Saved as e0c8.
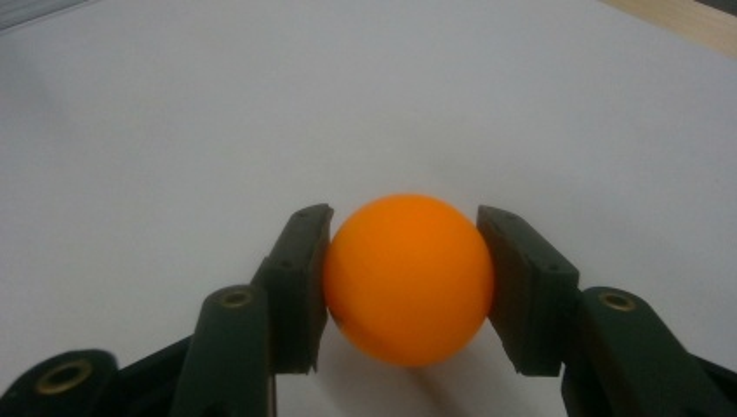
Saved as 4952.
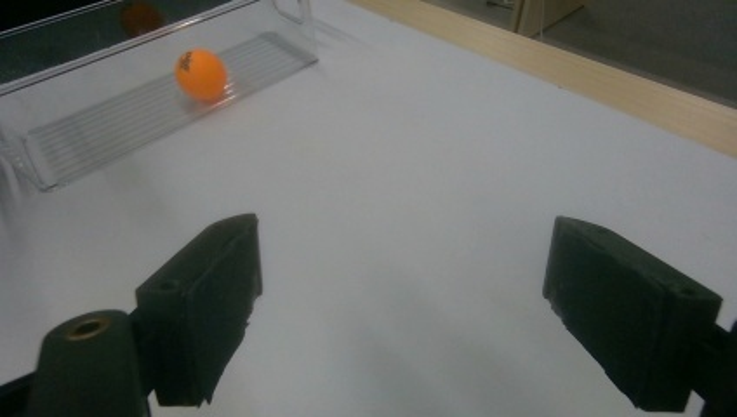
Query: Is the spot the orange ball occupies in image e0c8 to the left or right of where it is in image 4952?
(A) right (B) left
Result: (A) right
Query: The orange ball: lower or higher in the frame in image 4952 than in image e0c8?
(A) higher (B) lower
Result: (A) higher
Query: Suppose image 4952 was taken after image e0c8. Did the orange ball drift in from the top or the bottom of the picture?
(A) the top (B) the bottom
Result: (B) the bottom
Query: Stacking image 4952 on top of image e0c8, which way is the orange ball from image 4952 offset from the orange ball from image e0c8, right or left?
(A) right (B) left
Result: (B) left
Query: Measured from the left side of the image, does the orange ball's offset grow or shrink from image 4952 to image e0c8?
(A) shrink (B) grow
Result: (B) grow
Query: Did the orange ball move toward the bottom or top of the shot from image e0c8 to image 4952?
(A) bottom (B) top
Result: (B) top
